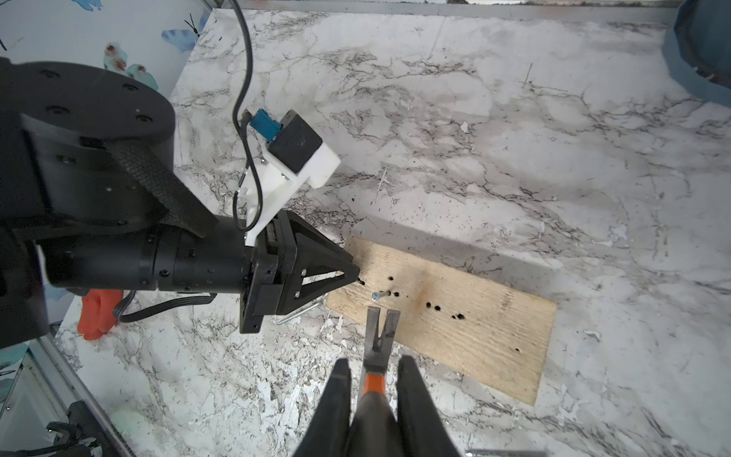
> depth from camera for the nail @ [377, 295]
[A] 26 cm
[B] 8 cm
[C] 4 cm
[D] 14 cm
[A]
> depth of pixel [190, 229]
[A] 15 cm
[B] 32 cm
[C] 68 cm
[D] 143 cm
[A]
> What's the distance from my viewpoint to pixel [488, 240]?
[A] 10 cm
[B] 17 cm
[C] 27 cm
[C]
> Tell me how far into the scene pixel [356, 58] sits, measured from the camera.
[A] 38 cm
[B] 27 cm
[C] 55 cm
[A]
